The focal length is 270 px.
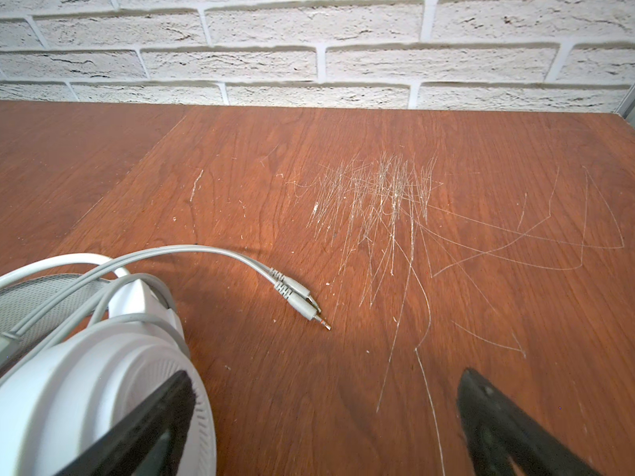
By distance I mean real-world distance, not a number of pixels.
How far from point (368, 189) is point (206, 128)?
0.853 ft

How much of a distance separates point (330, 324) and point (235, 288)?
8.1 cm

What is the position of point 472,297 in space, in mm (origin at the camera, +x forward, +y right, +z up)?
(193, 113, -41)

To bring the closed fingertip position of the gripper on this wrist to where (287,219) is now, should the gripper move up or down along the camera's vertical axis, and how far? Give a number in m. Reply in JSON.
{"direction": "up", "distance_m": 0.065}

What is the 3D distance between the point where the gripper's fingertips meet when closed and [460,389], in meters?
0.051

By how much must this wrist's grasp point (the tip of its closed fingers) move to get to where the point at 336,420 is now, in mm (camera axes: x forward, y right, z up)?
(60, 10, -50)

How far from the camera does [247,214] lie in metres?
0.268

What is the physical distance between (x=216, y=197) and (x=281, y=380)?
0.631 feet

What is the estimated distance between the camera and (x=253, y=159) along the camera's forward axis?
1.076 ft

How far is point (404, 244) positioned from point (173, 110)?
16.44 inches

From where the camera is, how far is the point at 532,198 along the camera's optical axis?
249mm

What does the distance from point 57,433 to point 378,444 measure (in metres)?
0.138

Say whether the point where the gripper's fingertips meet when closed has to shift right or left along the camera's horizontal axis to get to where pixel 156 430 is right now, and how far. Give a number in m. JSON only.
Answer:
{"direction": "left", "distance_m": 0.044}

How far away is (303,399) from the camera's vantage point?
16.4cm

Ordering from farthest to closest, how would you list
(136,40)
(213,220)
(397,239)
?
1. (136,40)
2. (213,220)
3. (397,239)

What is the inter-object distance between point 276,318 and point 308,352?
3.3 cm

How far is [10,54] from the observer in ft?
1.614

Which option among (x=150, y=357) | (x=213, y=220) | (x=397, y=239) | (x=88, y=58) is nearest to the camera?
(x=150, y=357)

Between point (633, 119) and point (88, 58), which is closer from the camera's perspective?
point (633, 119)

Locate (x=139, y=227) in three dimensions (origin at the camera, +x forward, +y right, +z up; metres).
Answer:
(0.270, -0.177, 0.010)

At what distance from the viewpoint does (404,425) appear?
5.95 inches

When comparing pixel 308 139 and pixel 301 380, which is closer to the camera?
pixel 301 380

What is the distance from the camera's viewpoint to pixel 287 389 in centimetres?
16.8

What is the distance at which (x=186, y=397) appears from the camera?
0.089m

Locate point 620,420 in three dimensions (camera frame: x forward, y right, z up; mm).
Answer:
(144, 165, -92)

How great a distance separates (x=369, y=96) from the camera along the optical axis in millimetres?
413

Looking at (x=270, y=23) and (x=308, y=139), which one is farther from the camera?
(x=270, y=23)
